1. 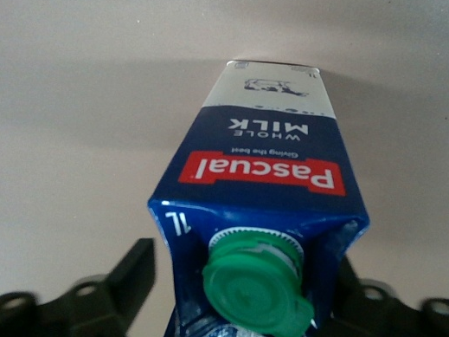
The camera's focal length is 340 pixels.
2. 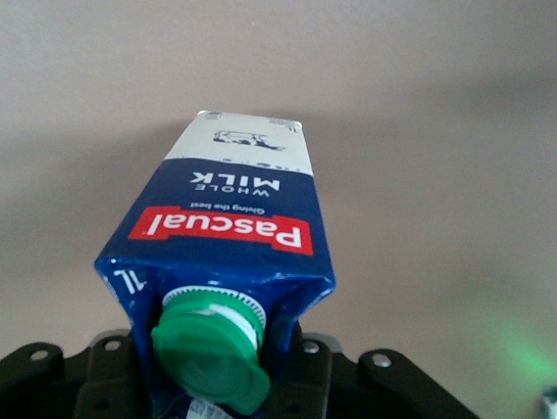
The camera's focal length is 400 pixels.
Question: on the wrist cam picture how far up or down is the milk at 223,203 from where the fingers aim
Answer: Up: 5.5cm

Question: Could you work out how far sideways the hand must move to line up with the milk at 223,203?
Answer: Right: 0.2cm

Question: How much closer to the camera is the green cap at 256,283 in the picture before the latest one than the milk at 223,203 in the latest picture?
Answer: 3.7cm

